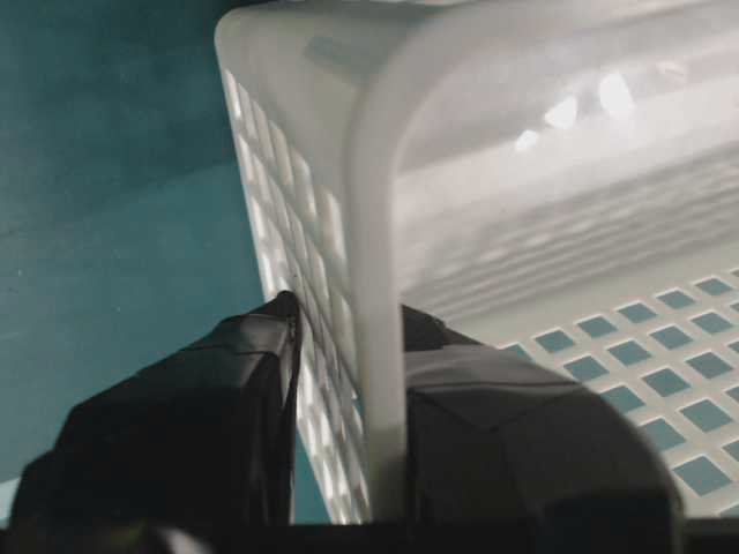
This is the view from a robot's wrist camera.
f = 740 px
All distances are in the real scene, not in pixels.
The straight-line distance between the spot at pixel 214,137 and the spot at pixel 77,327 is 63 mm.
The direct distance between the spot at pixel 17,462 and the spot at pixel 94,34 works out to 120 mm.
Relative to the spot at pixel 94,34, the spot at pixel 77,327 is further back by 27 mm.
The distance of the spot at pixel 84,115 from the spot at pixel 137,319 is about 57 mm.
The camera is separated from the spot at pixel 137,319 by 204 mm.
